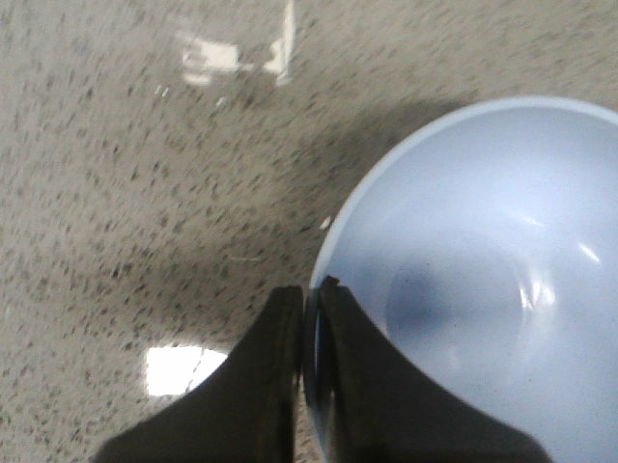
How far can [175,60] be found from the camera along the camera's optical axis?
0.636 ft

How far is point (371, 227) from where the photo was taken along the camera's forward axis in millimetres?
157

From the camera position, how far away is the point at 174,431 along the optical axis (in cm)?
6.2

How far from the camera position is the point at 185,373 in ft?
0.60

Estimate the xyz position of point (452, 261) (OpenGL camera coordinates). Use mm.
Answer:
(53, -19, -177)

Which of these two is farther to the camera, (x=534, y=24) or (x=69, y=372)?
(x=534, y=24)

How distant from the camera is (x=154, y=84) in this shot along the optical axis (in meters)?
0.19

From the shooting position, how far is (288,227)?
191 millimetres

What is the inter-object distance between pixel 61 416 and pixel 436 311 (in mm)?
147

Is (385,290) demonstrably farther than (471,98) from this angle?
No

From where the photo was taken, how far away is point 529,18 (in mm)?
203

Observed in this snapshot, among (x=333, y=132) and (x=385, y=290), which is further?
(x=333, y=132)

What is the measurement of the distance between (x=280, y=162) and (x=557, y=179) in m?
0.10

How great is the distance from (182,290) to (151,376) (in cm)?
3.4

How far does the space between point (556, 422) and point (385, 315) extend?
0.220 ft

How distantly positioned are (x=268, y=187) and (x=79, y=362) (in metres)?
0.10

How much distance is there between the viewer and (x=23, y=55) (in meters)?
0.19

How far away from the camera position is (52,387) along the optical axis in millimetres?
181

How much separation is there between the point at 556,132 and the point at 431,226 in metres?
0.05

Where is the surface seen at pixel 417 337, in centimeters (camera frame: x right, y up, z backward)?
(4.0, -4.8, -17.8)

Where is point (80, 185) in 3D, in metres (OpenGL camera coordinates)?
(-0.090, 0.010, -0.188)
